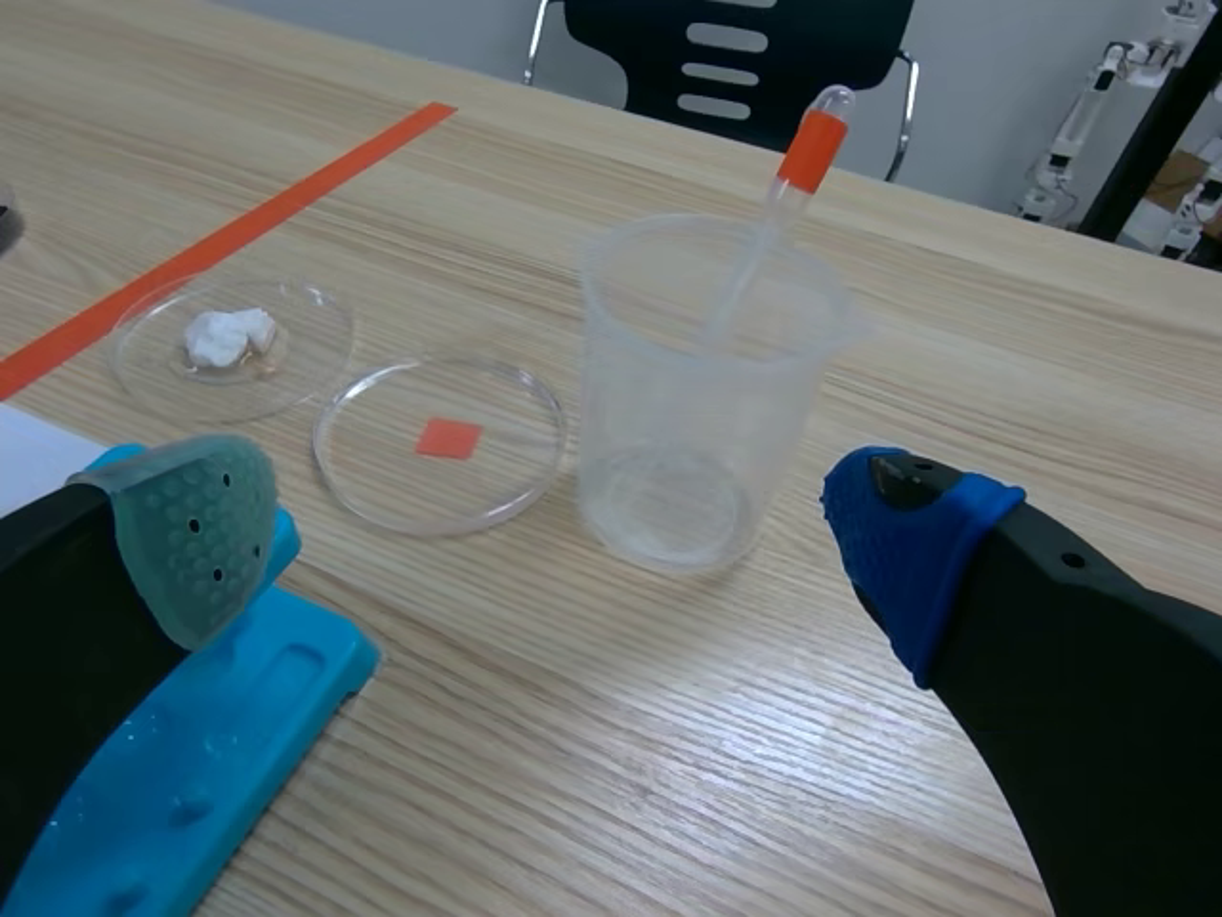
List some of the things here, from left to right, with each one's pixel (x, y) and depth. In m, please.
white paper sheet: [37, 455]; 0.259 m
orange tape strip: [65, 341]; 0.299 m
blue plastic tray: [159, 810]; 0.165 m
white cotton ball: [214, 339]; 0.291 m
white cotton ball: [260, 329]; 0.299 m
clear petri dish: [310, 352]; 0.310 m
clear petri dish: [445, 444]; 0.282 m
orange tape strip: [447, 438]; 0.285 m
clear plastic beaker: [688, 436]; 0.205 m
black chair: [749, 71]; 1.047 m
plastic dropper pipette: [808, 159]; 0.206 m

